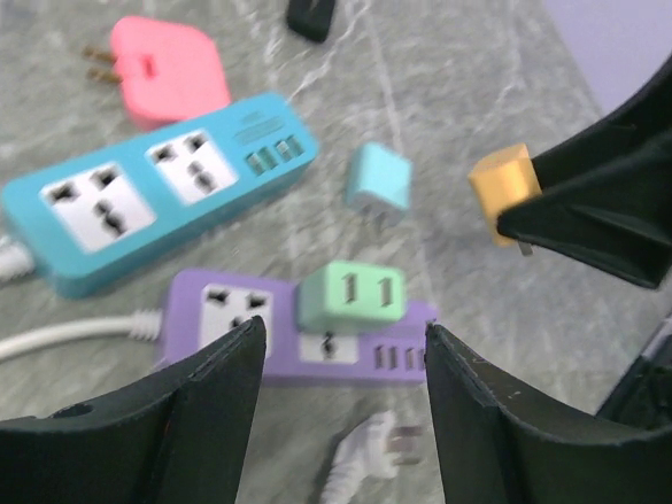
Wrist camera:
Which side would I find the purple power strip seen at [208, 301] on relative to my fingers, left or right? left
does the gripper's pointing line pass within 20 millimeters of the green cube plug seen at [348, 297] No
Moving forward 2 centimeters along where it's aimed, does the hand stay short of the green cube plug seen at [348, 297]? Yes
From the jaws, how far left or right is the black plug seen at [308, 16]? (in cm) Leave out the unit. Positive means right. -3.6
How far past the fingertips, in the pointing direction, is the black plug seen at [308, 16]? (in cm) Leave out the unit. 27.3
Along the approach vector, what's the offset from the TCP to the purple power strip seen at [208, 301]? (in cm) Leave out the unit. 4.2
